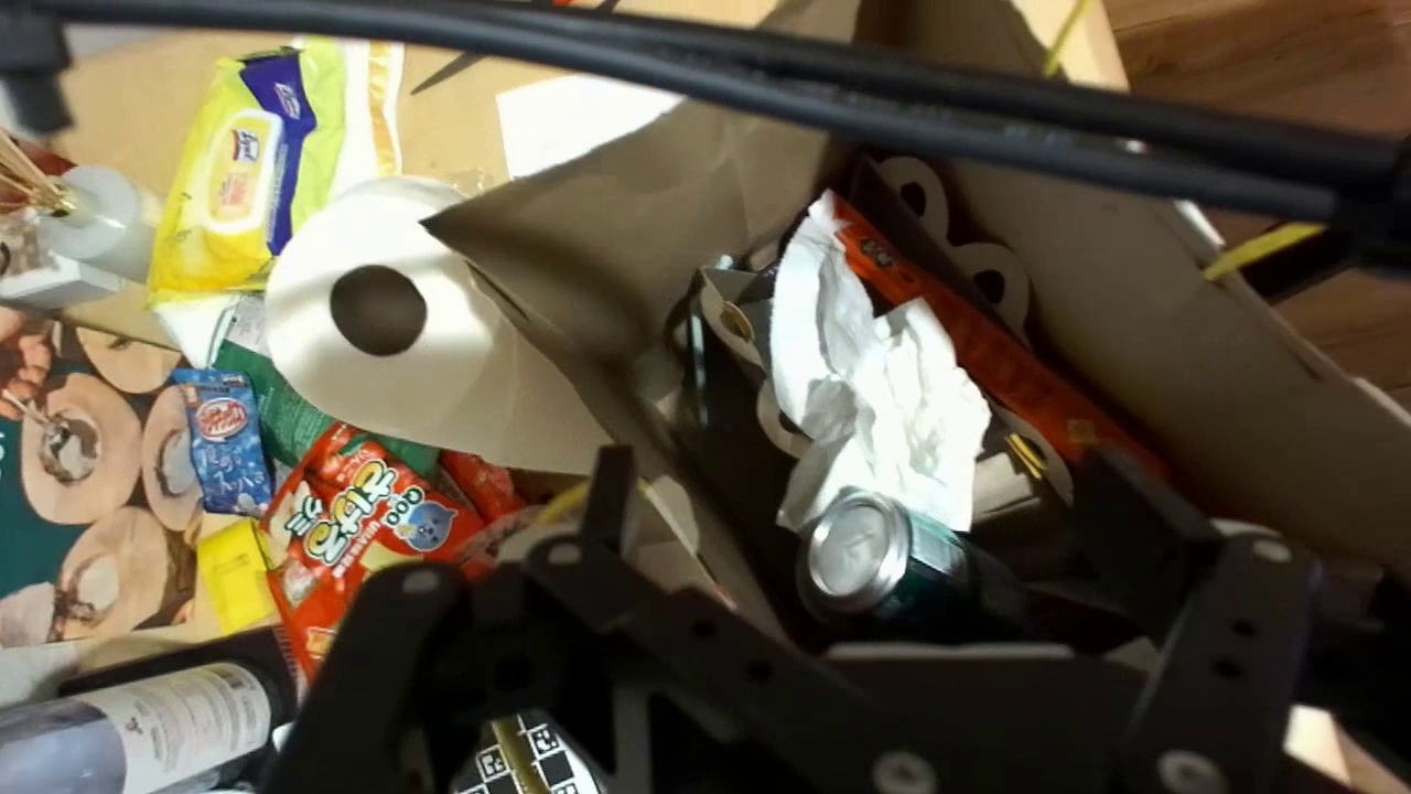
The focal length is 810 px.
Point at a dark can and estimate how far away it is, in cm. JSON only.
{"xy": [894, 575], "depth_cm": 33.4}
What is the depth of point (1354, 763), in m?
0.532
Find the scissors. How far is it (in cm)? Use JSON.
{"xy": [448, 73], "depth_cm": 68.0}
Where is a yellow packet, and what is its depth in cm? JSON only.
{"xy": [261, 150], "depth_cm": 64.4}
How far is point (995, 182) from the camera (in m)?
0.345
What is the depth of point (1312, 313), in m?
1.302
